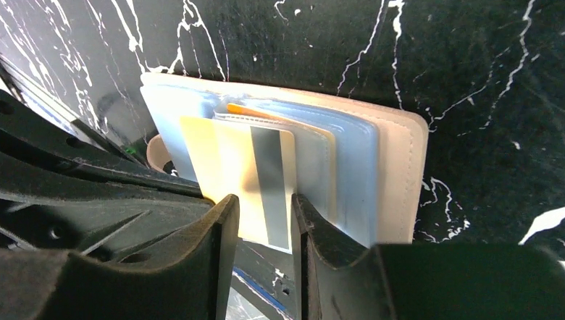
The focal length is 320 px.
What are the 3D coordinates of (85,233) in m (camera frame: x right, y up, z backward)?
(-0.103, -0.038, -0.161)

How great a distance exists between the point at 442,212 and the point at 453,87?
0.153 ft

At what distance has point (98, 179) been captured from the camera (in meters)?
0.159

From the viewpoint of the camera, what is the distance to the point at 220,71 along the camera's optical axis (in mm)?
143

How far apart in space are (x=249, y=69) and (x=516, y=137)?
9.5 centimetres

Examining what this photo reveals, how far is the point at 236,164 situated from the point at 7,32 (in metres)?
0.367

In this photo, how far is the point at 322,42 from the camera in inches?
4.00

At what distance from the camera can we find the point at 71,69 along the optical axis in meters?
0.273

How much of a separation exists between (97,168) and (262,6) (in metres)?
0.115

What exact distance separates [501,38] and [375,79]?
0.034 m

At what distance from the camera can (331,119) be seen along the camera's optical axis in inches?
4.34

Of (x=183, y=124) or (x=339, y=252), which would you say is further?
(x=183, y=124)

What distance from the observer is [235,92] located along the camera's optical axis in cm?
13.5

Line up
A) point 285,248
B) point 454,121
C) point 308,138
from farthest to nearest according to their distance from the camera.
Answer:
point 285,248, point 308,138, point 454,121

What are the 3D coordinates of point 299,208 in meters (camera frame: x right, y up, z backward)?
(0.006, -0.019, -0.119)

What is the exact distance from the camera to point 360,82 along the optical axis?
101 millimetres

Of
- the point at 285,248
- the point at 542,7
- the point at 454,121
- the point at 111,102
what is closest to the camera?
the point at 542,7

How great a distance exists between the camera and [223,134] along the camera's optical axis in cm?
13.9

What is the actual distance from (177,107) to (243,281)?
0.677 feet

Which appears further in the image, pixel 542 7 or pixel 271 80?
pixel 271 80

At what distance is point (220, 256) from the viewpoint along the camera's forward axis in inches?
4.18

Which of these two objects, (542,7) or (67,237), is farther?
(67,237)

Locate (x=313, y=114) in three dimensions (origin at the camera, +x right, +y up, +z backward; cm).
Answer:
(1.1, 1.6, -11.4)
